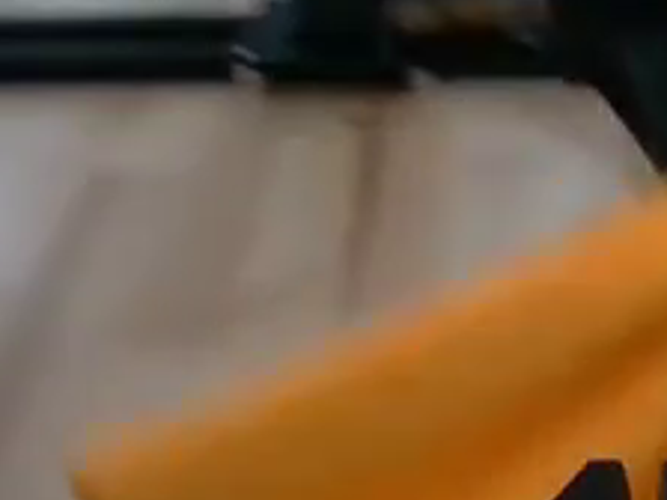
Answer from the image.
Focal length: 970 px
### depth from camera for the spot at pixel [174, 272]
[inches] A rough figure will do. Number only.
19

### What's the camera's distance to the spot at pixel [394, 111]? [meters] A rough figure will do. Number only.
0.60

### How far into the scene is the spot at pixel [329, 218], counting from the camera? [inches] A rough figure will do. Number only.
20

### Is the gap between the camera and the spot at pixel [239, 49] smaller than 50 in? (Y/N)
Y

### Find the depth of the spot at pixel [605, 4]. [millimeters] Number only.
240

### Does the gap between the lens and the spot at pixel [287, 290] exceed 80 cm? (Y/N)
N

